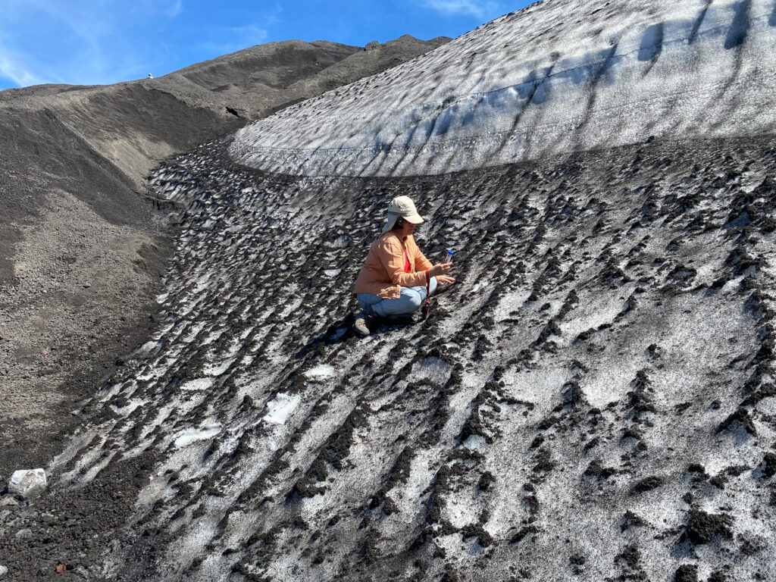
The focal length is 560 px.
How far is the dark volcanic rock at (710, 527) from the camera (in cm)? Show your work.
Edge pixels: (683, 532), (731, 532)
Physical size ~ 23.8 cm
Size in the image = 731 - 683 = 48 px
Depth = focal length * physical size / size in the image = 560 * 23.8 / 48 = 277.7 cm
